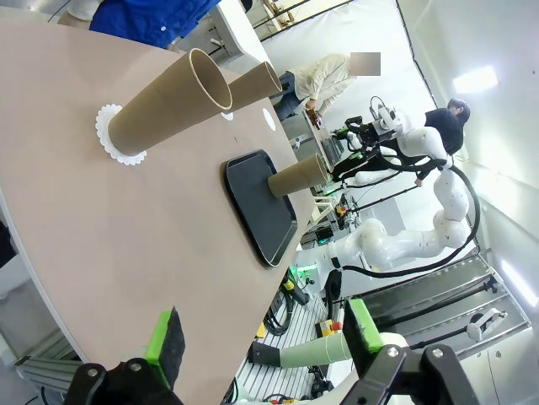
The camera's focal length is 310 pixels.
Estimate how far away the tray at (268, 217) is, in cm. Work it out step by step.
Real size ~ 26.1 cm
Opposite edges: (241, 157), (284, 252)
Size in pixels = sqrt((284 - 241)**2 + (252 - 157)**2) = 104 px
Distance from the camera = focal length * real size / size in pixels = 310 * 26.1 / 104 = 77.8 cm
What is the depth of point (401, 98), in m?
3.140
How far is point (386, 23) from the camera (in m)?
2.667
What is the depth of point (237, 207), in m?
0.641
